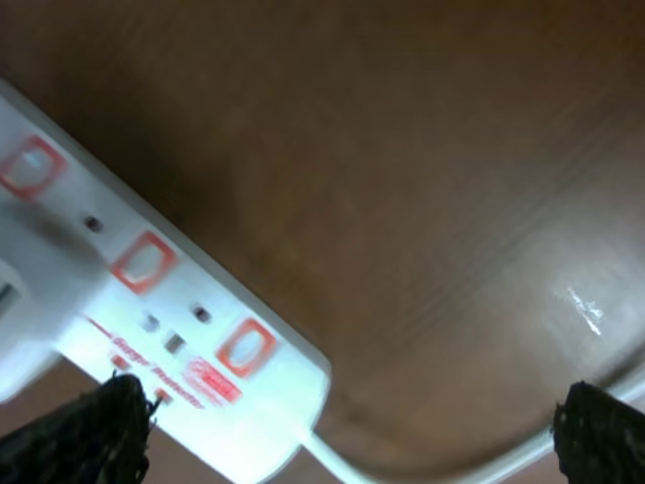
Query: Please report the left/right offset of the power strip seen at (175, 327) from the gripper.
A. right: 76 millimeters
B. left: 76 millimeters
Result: B
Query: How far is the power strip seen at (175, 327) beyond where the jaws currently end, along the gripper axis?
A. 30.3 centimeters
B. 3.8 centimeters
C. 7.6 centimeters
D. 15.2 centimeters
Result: C
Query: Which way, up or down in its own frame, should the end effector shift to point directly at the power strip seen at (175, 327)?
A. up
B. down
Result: B
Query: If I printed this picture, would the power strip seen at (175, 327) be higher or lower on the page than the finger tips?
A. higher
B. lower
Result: A
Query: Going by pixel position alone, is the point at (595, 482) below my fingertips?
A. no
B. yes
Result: B
